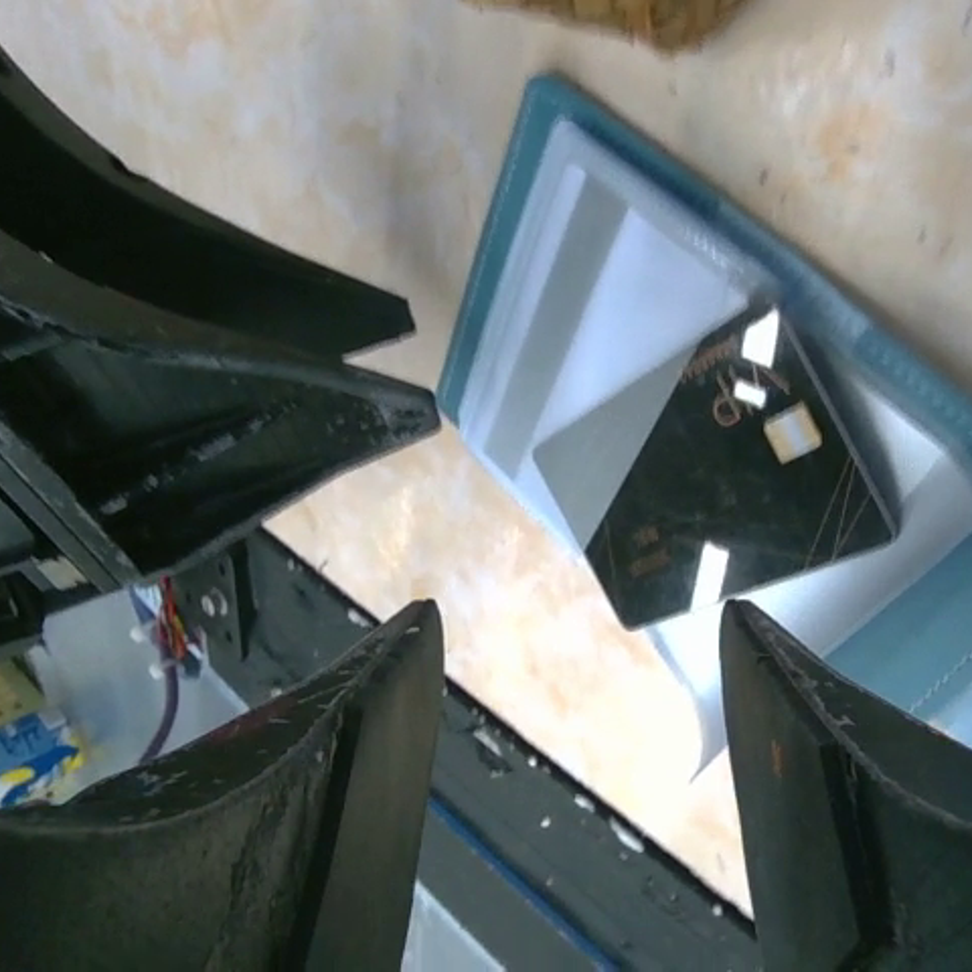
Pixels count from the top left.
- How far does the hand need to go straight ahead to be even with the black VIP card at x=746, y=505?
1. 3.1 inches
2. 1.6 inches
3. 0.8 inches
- 2
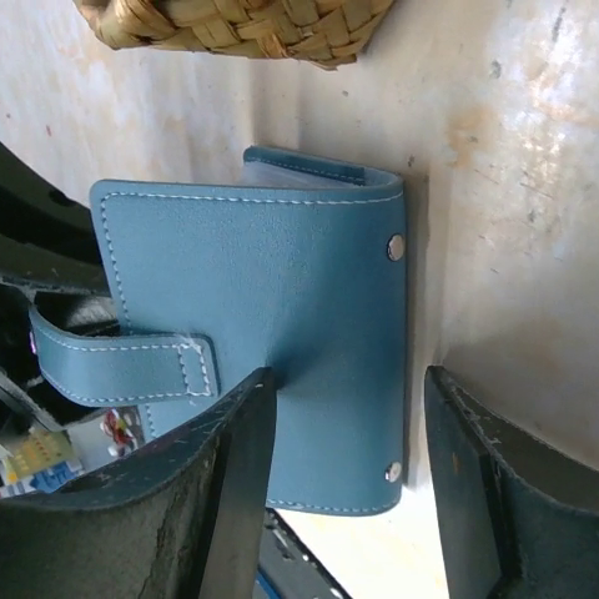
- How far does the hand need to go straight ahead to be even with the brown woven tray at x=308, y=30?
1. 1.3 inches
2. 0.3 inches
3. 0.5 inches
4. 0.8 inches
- 1
